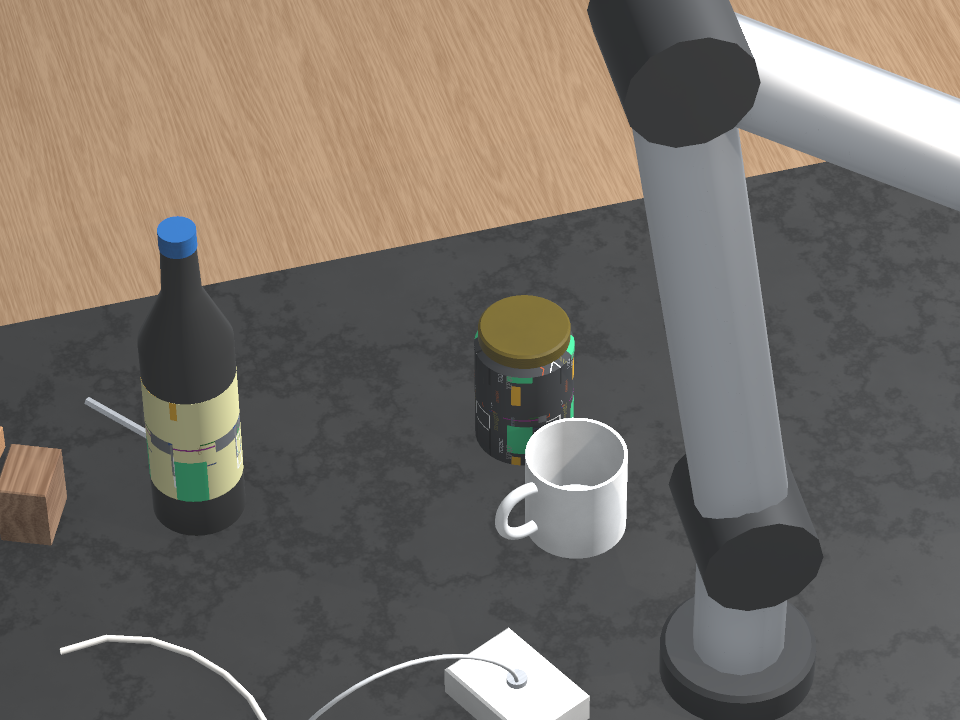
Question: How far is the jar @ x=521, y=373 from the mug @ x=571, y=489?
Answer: Approx. 0.11m

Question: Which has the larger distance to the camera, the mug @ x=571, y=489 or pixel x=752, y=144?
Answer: Pixel x=752, y=144

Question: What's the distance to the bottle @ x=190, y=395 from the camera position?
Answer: Approx. 3.03m

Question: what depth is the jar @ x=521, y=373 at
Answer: Approx. 3.12m

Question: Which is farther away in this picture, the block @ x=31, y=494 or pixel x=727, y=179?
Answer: The block @ x=31, y=494

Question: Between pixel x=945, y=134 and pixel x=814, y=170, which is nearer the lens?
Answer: Pixel x=945, y=134

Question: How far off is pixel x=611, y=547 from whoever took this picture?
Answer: Approx. 3.13m

